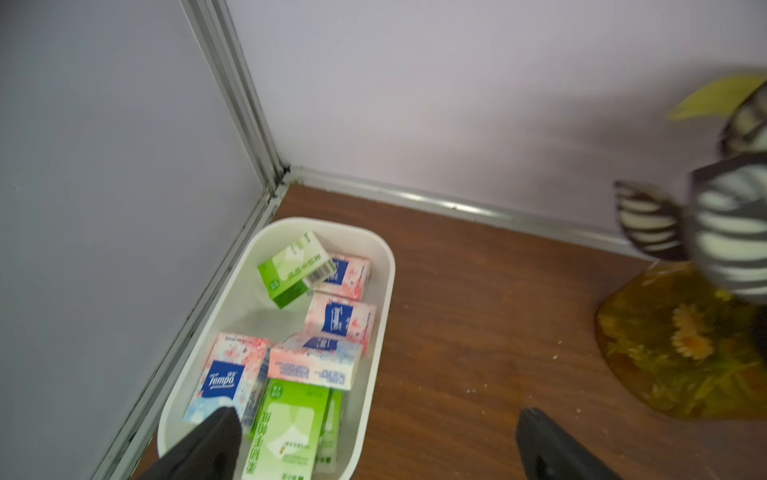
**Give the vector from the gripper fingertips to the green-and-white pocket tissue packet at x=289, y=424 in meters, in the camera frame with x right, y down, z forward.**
(-0.079, 0.076, 0.129)

